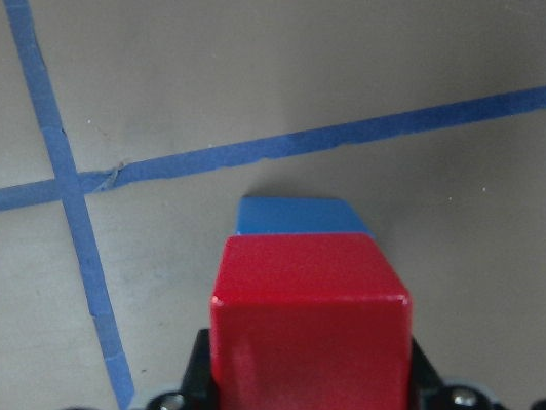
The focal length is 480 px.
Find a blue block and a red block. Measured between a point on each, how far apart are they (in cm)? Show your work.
Blue block: pixel (261, 216), depth ≈ 18.9 cm
Red block: pixel (311, 309), depth ≈ 12.4 cm
Difference in the image plane ≈ 2.4 cm
Depth difference = 18.9 − 12.4 = 6.5 cm
Total distance = √(difference in the image plane² + depth difference²) = √(2.4² + 6.5²) = 6.9 cm
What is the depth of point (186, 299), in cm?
22.4
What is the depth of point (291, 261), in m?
0.143
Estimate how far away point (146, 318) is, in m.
0.225
